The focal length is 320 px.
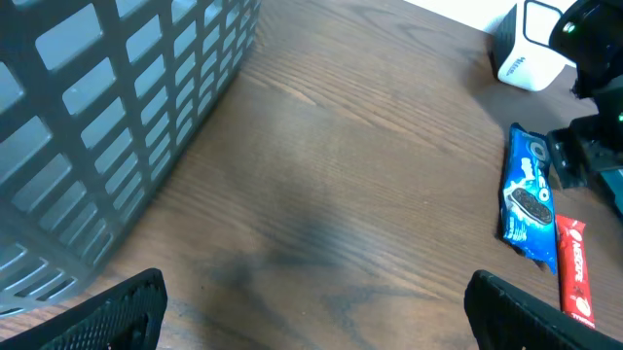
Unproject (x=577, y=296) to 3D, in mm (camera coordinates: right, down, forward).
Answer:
(262, 119, 310)

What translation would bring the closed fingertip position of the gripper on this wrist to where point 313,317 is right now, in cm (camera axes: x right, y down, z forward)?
(0.1, 8.2, 16.3)

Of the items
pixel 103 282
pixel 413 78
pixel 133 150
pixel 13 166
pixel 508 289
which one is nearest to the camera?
pixel 508 289

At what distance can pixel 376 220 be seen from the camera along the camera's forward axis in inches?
12.58

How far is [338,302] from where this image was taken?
0.882 feet

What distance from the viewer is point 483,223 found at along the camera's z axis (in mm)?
349

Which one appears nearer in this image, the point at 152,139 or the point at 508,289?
the point at 508,289

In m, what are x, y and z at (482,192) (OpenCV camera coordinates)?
(0.200, 0.019, 0.373)

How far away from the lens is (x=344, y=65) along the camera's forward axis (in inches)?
17.15

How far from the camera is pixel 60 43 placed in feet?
0.336

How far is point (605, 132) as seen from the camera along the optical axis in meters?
0.320

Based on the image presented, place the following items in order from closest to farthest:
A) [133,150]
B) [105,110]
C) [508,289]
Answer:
[508,289]
[105,110]
[133,150]

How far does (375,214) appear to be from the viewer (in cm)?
32.3

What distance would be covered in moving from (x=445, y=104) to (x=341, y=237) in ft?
0.876

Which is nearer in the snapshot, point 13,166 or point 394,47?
point 13,166

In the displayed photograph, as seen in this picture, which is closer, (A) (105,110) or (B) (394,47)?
(A) (105,110)

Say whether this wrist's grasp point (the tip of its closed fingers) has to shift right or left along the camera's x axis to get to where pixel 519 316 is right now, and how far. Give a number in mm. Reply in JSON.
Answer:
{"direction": "right", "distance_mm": 49}

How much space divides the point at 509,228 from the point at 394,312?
0.159 m

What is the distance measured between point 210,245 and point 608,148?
1.301ft

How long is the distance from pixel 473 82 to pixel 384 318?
395 mm

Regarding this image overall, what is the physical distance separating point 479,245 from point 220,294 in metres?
0.263

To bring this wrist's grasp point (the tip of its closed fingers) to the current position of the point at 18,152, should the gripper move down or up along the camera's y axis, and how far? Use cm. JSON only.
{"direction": "up", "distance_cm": 4.2}

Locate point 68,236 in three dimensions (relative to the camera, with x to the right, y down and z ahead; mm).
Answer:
(-128, 32, 163)

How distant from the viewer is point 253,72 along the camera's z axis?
387 millimetres

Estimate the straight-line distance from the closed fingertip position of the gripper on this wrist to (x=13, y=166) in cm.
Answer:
11.0

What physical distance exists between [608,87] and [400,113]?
202 millimetres

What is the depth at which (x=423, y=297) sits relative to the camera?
288 millimetres
